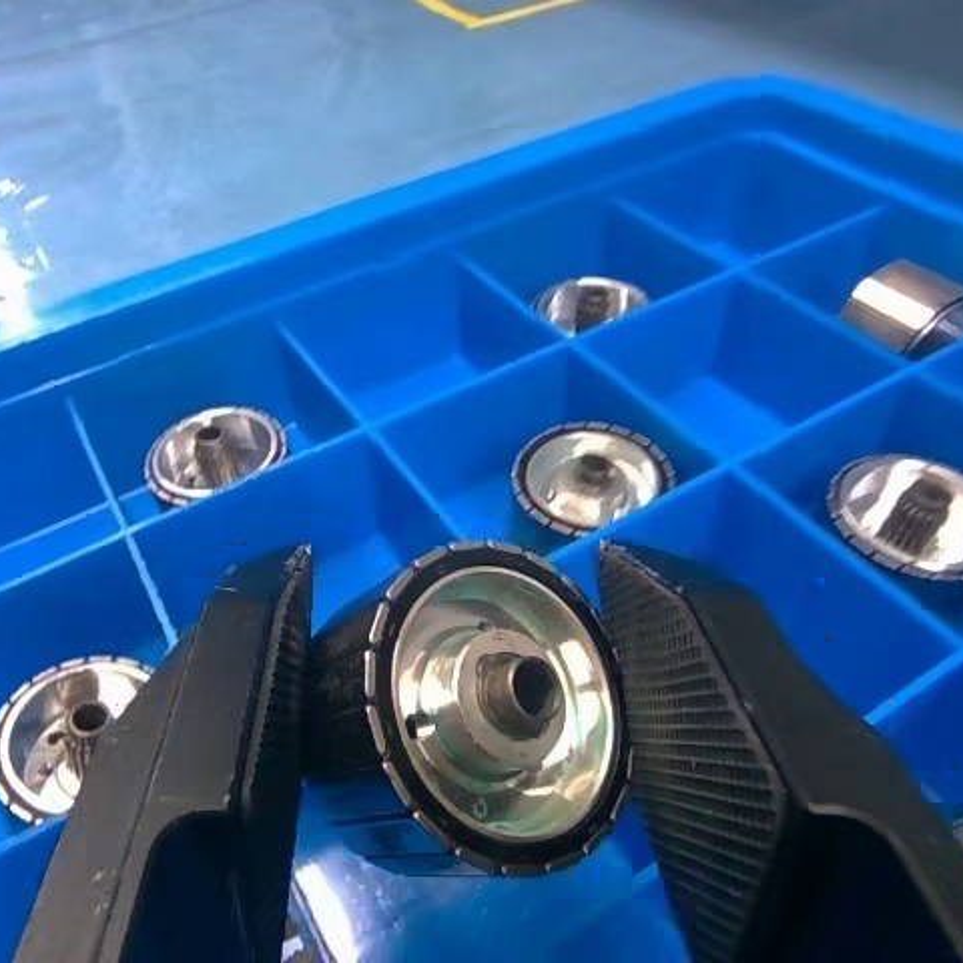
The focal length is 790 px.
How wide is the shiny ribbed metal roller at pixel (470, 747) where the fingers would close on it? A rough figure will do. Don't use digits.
three centimetres

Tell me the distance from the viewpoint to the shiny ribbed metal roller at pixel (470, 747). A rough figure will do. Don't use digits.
eight centimetres

